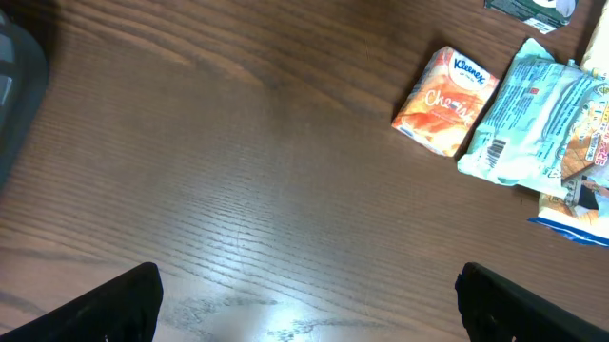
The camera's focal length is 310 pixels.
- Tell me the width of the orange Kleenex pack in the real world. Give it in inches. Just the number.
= 2.1
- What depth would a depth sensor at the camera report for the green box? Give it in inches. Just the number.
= 9.8
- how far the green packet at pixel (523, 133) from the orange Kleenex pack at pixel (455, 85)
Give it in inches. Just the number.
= 2.6
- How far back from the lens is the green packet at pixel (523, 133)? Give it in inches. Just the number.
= 9.5
